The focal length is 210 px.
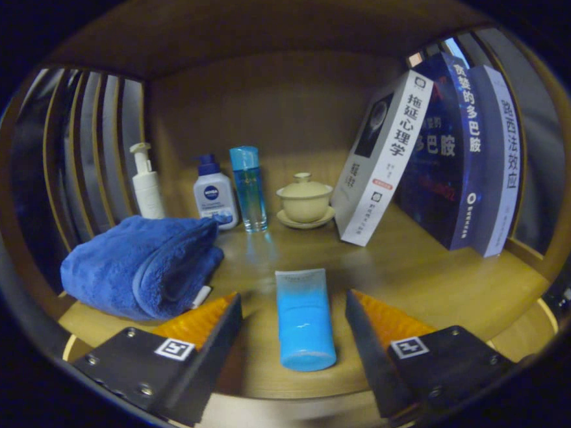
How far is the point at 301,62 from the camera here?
0.959ft

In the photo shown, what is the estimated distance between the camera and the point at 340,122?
0.337 meters

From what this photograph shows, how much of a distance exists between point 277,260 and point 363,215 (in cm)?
11.2

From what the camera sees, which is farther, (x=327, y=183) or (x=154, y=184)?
(x=327, y=183)

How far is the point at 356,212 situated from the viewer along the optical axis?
0.225 m

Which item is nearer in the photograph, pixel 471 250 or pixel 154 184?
pixel 471 250

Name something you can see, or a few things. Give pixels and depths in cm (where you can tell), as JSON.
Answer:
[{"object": "books", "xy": [436, 161], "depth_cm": 20.4}, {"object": "blue tube", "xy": [304, 319], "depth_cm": 11.2}, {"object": "wooden countertop", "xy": [429, 278], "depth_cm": 15.9}, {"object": "folded blue towel", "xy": [143, 268], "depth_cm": 12.8}, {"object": "clear blue bottle", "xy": [249, 189]}]

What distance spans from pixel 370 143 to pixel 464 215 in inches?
6.15

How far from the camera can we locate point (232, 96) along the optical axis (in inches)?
12.53

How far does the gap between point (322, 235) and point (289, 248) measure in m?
0.054

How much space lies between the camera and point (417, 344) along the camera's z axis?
57 mm

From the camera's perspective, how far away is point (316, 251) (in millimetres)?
245

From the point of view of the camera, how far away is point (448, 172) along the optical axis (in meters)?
0.183

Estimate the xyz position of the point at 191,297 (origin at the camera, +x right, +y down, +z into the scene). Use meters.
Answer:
(-0.083, 0.083, 0.160)

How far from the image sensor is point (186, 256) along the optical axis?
170mm

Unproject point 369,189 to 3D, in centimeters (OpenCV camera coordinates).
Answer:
(8.9, -3.0, 21.3)

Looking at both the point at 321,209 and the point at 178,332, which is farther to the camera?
the point at 321,209

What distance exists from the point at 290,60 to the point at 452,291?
0.454 m
